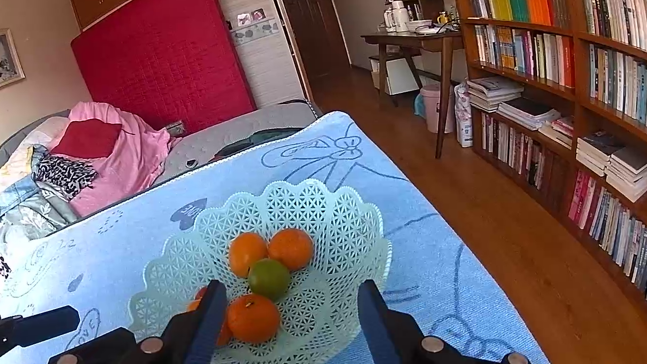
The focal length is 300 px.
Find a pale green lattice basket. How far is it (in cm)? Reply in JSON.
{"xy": [342, 224], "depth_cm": 25.8}
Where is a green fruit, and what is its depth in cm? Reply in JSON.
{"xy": [268, 278], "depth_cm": 23.3}
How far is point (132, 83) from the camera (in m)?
2.750
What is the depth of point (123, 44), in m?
2.533
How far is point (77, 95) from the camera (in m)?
2.549
